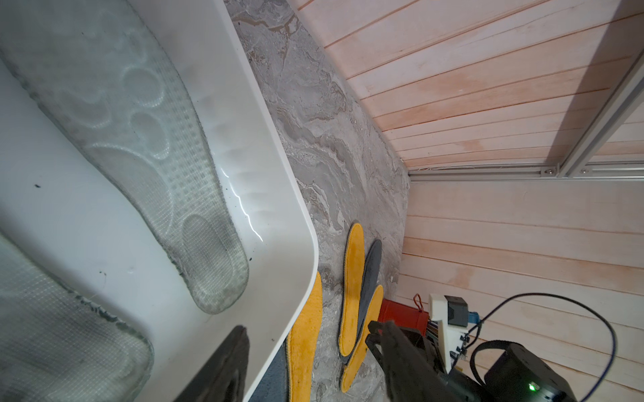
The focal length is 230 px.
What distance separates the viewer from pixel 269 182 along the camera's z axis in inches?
8.17

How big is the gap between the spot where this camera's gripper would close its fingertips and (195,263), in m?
0.152

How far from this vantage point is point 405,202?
0.703 meters

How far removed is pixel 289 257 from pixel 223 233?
71 millimetres

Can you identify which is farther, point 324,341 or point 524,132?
point 524,132

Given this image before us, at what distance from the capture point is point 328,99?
1.156 feet

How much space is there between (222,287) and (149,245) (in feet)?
0.251

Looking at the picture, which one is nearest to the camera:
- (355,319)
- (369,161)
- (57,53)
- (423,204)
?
(57,53)

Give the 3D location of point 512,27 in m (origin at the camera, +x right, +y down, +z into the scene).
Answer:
(0.264, -0.225, 0.303)

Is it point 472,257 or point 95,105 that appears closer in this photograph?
point 95,105

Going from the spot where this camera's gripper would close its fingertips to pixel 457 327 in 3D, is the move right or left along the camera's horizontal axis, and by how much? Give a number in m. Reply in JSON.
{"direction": "right", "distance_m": 0.193}

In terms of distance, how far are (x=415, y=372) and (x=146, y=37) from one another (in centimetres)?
24.3

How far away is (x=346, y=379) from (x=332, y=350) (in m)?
0.085

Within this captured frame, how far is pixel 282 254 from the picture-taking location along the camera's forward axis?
246 millimetres

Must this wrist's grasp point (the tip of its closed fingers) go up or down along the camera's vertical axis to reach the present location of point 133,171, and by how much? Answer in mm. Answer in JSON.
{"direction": "up", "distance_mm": 74}

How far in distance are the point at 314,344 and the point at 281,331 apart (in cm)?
17.2

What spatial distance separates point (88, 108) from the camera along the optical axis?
141 mm

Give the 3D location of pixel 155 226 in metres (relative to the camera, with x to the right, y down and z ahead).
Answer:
(-0.124, 0.015, 0.174)

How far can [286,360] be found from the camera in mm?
301

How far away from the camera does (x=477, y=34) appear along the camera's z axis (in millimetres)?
319

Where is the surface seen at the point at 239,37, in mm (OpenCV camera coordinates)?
(-77, -158, 227)

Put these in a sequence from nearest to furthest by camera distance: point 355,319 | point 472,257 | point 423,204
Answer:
point 355,319
point 472,257
point 423,204

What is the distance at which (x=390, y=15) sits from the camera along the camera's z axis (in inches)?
12.26

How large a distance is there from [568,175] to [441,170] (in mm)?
280

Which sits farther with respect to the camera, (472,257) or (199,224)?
(472,257)

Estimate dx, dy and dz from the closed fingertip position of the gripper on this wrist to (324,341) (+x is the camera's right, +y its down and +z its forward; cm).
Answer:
(1.5, 16.8, 29.3)

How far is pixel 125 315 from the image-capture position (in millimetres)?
164
